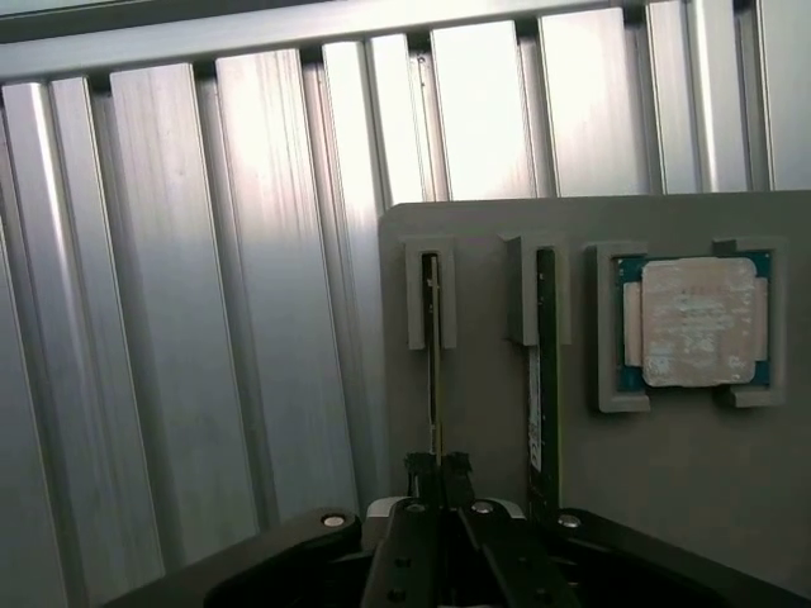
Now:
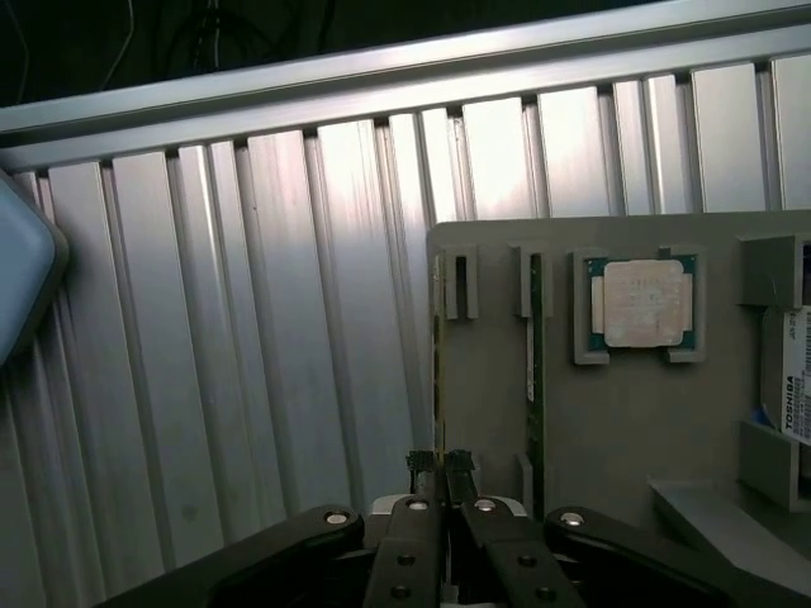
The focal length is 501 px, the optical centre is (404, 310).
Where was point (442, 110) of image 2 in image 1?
[401, 38]
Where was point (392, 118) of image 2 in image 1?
[326, 48]
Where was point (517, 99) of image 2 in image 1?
[509, 23]
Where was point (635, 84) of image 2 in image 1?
[676, 7]
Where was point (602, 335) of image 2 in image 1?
[639, 368]
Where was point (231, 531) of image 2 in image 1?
out of view
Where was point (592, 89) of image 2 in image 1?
[616, 12]
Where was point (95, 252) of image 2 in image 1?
out of view
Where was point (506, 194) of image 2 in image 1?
[493, 165]
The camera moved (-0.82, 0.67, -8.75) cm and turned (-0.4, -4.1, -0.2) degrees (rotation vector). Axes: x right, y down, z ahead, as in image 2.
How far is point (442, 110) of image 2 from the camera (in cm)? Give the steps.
In image 1: (401, 38)
Lens distortion: small
Corrected for the turn = (401, 38) rotated by (0.4, 4.1, 0.2) degrees = (438, 33)
Parallax in y = 33 - 110 = -77 px
Pixels from centre = 33 - 310 = -277 px
Depth = (focal length * move down - pixels from centre * move ahead) / parallax = (501 * 0.67 - (-277) * (-8.75)) / (-77) = (335.67 - 2423.75) / (-77) = -2088.08 / (-77) = 27.1 cm
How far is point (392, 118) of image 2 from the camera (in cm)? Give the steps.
In image 1: (326, 48)
Lens distortion: small
Corrected for the turn = (326, 48) rotated by (0.4, 4.1, 0.2) degrees = (363, 46)
Parallax in y = 46 - 118 = -72 px
Pixels from centre = 46 - 310 = -264 px
Depth = (focal length * move down - pixels from centre * move ahead) / parallax = (501 * 0.67 - (-264) * (-8.75)) / (-72) = (335.67 - 2310) / (-72) = -1974.33 / (-72) = 27.4 cm
